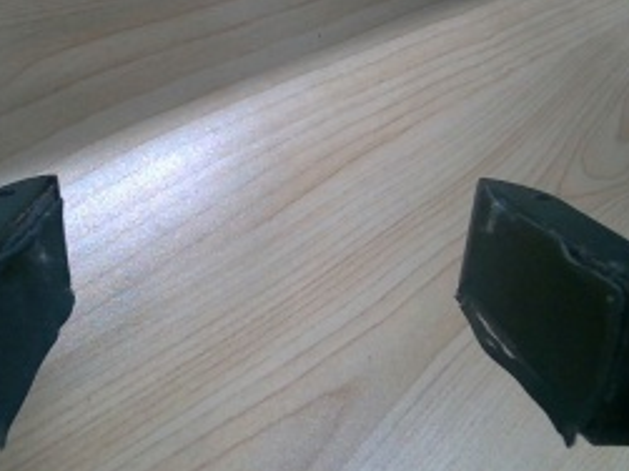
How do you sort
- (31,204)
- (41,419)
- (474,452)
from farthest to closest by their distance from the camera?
(474,452), (41,419), (31,204)

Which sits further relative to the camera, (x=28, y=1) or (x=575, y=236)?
(x=28, y=1)

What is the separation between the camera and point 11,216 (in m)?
0.077

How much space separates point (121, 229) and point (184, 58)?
0.066 meters

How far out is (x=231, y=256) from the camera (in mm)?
157

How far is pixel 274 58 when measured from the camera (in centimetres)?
19.4

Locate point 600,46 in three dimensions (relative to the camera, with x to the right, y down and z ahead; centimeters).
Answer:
(15.6, -10.5, 32.2)

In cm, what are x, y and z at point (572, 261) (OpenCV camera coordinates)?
(3.6, 0.4, 8.4)

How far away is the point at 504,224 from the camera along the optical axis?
3.80 inches

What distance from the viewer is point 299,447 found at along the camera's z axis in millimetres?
147

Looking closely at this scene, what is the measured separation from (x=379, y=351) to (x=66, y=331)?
0.301 ft

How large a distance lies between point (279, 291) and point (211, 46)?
0.288ft

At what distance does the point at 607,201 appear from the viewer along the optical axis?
0.866ft

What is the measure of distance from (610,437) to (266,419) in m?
0.083

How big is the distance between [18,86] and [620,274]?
146mm

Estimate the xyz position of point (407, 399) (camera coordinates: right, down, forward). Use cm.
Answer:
(2.7, 4.9, 17.0)

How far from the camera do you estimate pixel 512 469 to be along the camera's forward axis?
0.181 meters

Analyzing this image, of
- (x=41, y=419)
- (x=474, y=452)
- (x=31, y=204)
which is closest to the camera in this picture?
(x=31, y=204)

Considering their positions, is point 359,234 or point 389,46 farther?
point 389,46

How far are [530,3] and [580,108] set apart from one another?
0.065 metres

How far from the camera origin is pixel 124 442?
0.408 ft

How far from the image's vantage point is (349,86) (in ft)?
0.684

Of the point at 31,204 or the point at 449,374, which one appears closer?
the point at 31,204
